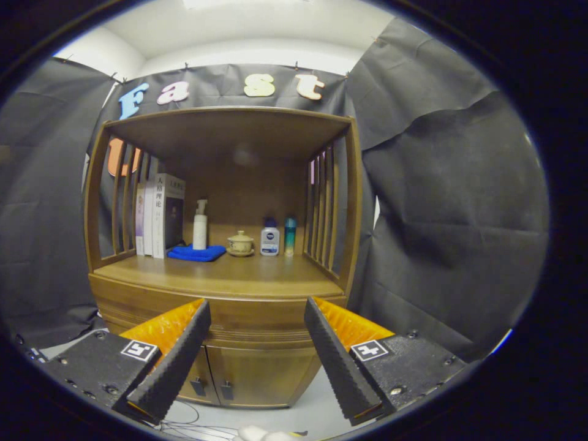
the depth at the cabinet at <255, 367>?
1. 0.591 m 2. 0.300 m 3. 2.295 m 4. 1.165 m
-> 2
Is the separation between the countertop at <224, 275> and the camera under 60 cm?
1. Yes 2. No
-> 1
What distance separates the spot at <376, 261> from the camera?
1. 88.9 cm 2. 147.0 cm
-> 1
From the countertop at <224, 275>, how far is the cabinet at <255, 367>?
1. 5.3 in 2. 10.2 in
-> 2
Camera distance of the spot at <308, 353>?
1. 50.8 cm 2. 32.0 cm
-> 2
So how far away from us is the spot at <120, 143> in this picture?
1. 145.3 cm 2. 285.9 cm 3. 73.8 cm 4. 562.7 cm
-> 3
